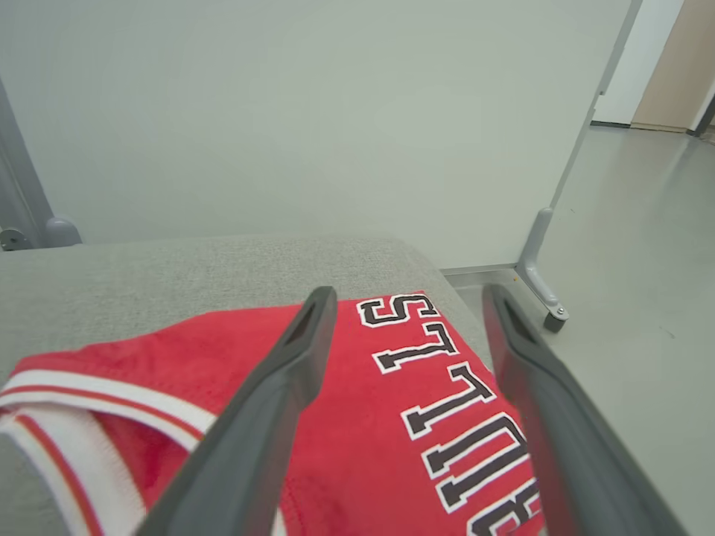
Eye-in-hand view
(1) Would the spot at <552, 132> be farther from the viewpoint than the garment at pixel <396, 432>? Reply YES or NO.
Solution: YES
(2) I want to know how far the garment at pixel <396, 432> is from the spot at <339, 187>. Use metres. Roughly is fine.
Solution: roughly 0.58 m
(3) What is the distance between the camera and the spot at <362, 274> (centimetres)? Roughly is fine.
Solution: roughly 36 cm
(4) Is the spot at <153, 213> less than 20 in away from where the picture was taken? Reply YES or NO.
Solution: NO
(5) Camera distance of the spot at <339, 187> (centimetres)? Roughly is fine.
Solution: roughly 69 cm
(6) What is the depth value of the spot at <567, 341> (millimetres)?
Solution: roughly 897 mm
